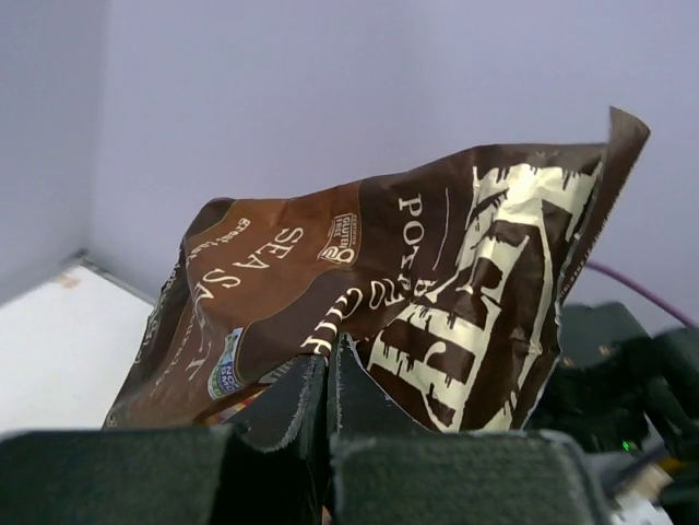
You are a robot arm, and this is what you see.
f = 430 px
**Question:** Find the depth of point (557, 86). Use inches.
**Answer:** About 21.1 inches from the camera.

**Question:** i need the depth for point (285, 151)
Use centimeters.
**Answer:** Looks like 66.4 centimeters.

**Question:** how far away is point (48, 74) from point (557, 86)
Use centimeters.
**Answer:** 67.8 centimeters

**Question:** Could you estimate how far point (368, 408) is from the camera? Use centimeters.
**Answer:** Close to 8.1 centimeters.

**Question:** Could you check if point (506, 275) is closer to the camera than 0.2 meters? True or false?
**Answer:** True.

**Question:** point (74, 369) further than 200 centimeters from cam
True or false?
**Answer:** False.

